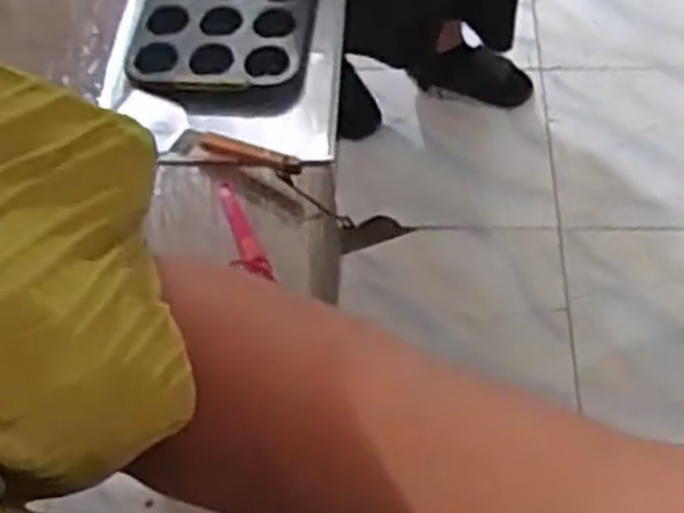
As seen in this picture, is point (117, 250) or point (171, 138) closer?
point (117, 250)

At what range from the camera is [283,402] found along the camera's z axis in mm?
345

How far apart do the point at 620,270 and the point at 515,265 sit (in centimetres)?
17.3

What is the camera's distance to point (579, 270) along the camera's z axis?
60.53 inches

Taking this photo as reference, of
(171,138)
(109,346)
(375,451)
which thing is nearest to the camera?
(109,346)

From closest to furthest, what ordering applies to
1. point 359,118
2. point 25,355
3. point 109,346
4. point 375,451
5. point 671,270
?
point 25,355
point 109,346
point 375,451
point 671,270
point 359,118

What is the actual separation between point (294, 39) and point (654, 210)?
0.93 metres

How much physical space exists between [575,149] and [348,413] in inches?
58.97

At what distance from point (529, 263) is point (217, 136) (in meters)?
0.78

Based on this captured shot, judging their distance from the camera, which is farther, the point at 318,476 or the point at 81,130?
the point at 318,476

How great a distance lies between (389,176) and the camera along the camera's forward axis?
173.9 cm

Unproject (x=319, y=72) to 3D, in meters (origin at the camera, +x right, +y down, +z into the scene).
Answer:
(-0.024, -0.197, 0.987)

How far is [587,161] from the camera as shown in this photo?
1738mm

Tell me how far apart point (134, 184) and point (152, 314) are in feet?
0.13

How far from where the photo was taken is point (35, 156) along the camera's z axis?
0.26 meters

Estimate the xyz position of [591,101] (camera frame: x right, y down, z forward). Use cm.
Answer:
(48.0, -29.8, 176.4)

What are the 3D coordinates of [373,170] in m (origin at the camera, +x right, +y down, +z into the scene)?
(0.060, -0.160, 1.731)

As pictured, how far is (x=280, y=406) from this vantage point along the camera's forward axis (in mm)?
346

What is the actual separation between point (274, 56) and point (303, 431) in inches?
28.00

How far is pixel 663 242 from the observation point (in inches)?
60.73

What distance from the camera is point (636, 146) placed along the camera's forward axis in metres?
1.74

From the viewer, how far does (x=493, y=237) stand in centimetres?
158.4

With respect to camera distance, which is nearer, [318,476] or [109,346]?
[109,346]
